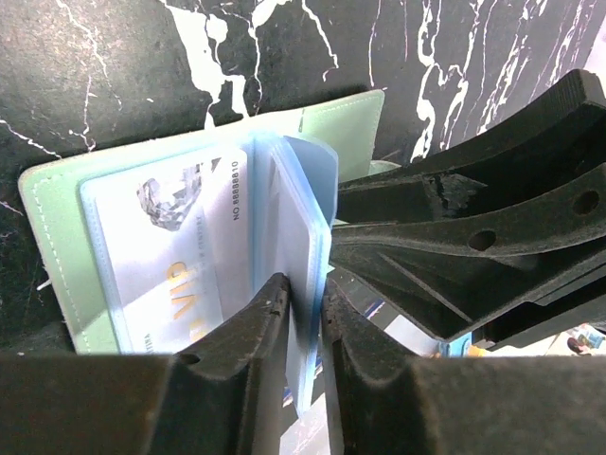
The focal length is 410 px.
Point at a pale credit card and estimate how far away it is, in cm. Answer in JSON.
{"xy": [167, 206], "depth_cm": 14.2}
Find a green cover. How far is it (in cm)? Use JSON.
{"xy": [340, 122], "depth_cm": 19.3}
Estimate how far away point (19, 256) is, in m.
0.116
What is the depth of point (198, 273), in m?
0.168
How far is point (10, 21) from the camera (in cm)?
9.0
